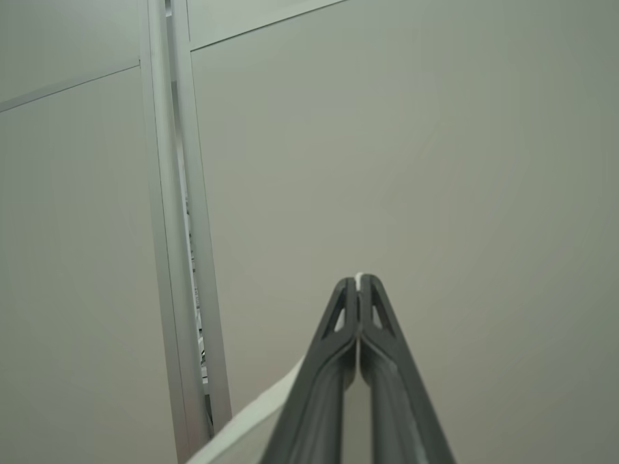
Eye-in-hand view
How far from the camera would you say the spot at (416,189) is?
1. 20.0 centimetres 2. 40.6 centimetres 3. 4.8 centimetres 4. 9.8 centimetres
2.
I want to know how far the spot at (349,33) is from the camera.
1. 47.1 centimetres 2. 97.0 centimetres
1.
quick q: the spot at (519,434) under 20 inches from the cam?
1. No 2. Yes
2.
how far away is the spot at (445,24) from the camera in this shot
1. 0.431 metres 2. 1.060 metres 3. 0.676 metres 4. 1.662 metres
1.
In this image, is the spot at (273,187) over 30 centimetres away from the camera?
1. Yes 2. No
1.
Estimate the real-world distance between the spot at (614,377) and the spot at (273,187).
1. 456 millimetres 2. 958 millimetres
1.
